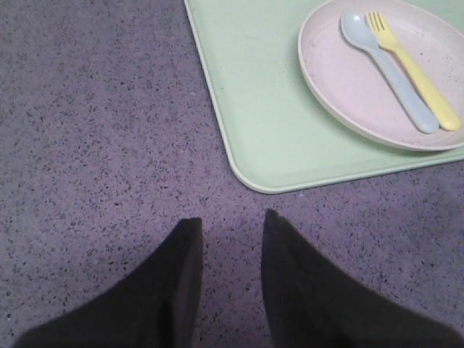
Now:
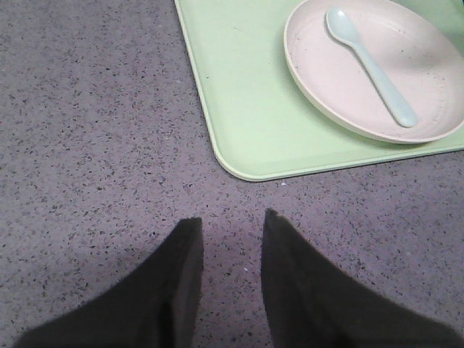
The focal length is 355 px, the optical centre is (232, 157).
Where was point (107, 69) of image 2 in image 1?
[122, 84]
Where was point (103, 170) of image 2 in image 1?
[120, 185]
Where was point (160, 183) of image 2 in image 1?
[176, 197]
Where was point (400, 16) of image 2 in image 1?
[417, 18]
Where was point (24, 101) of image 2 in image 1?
[41, 118]
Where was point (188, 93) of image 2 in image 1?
[202, 104]
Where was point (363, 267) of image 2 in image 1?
[386, 280]
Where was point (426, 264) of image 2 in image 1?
[452, 276]
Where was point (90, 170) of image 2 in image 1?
[107, 186]
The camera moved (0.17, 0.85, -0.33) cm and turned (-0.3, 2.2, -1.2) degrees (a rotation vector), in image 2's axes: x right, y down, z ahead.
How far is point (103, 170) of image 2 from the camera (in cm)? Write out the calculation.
Match in image 1: (120, 185)
Lens distortion: small
With the camera's turn undone = (120, 185) rotated by (0.3, -2.2, 1.2) degrees = (104, 181)
Parallax in y = 181 − 170 = 11 px
Pixels from centre = 181 − 157 = 24 px
Depth = (focal length × move down − pixels from centre × move ahead) ÷ parallax = (355 × 0.85 − 24 × (-0.33)) ÷ 11 = (301.75 − (-7.92)) ÷ 11 = 309.67 ÷ 11 = 28.2 cm
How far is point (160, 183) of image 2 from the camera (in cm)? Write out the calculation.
Match in image 1: (176, 197)
Lens distortion: small
With the camera's turn undone = (176, 197) rotated by (0.3, -2.2, 1.2) degrees = (161, 194)
Parallax in y = 194 − 183 = 11 px
Pixels from centre = 194 − 157 = 37 px
Depth = (focal length × move down − pixels from centre × move ahead) ÷ parallax = (355 × 0.85 − 37 × (-0.33)) ÷ 11 = (301.75 − (-12.21)) ÷ 11 = 313.96 ÷ 11 = 28.5 cm
